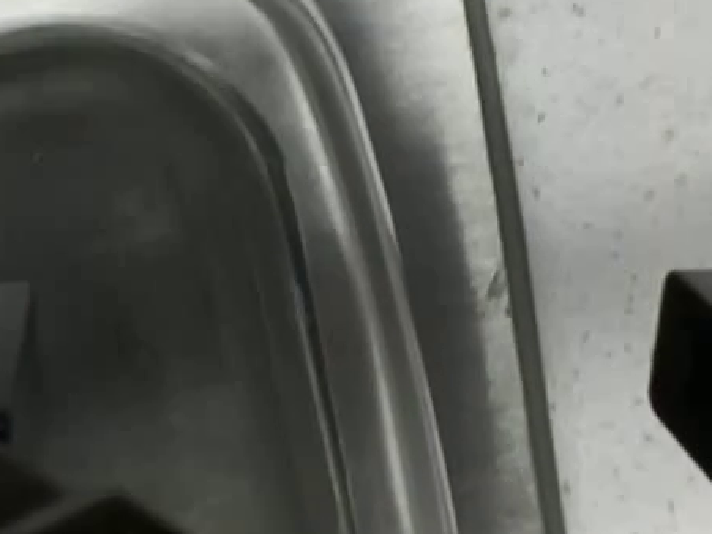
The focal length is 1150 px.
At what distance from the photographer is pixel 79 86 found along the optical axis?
9.92 inches

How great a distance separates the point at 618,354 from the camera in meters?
0.30

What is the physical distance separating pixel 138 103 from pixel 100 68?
12mm

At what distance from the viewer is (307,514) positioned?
1.003 ft

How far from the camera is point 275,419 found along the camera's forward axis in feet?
0.97

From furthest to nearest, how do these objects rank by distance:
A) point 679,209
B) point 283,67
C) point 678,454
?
1. point 678,454
2. point 679,209
3. point 283,67

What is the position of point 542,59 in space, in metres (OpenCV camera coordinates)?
(0.040, -0.046, 0.266)

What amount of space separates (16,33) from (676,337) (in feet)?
0.50

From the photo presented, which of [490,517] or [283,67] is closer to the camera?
[283,67]

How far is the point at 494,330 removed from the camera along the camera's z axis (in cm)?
28.6

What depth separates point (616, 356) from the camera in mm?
296

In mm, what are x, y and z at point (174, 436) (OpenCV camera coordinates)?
(-46, 43, 292)

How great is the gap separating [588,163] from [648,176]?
14mm

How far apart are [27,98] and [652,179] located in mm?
144

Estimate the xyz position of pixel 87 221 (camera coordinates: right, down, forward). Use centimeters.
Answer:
(-6.3, -1.0, 26.5)

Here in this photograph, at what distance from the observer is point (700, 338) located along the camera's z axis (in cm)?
16.0

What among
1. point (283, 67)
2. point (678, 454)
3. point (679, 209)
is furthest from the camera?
point (678, 454)

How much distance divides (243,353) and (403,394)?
39 mm

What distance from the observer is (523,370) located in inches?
11.46

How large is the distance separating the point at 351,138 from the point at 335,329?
1.88 inches

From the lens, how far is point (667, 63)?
0.891 ft

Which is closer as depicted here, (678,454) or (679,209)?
(679,209)
